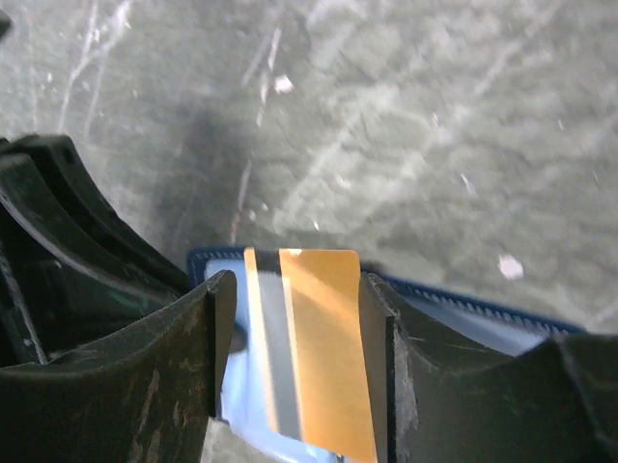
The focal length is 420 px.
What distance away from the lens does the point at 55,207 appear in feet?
0.51

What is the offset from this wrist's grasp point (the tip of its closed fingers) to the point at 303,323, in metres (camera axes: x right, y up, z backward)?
(0.002, -0.020, -0.022)

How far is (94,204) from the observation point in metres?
0.18

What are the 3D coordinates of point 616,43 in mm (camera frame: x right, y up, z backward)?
(82, 50, -110)

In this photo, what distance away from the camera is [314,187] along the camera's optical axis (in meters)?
0.17

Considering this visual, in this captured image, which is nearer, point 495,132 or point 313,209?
point 495,132

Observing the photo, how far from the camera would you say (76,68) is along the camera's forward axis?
26.5cm

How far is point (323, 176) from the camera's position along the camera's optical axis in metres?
0.17

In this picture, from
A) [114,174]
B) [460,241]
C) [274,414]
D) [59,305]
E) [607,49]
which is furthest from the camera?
[114,174]

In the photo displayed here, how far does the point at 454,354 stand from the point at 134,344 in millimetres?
60

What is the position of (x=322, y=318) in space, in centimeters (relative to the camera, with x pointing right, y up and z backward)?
(0.5, -3.5, -16.7)

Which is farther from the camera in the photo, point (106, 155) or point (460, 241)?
point (106, 155)

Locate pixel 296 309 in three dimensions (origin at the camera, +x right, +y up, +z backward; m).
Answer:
(-0.005, -0.032, -0.171)

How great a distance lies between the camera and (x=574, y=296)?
0.12 metres

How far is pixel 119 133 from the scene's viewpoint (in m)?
0.25

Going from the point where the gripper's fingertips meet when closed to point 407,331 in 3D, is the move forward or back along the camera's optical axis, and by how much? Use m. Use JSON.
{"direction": "back", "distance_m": 0.061}

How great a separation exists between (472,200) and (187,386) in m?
0.10

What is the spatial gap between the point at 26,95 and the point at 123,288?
23.5 cm

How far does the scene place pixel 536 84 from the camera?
122mm

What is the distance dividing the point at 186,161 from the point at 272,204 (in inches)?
2.38

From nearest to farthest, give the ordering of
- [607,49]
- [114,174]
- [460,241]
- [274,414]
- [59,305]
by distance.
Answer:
[607,49] → [460,241] → [59,305] → [274,414] → [114,174]

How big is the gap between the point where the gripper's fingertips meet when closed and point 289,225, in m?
0.04

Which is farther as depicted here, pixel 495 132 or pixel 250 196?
pixel 250 196

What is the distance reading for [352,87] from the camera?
0.514 feet

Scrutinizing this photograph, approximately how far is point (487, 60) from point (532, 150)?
3.2cm

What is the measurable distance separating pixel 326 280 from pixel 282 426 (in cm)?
7.5

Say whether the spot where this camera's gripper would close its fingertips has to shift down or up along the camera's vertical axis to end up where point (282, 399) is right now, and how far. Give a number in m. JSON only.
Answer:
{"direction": "down", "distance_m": 0.056}
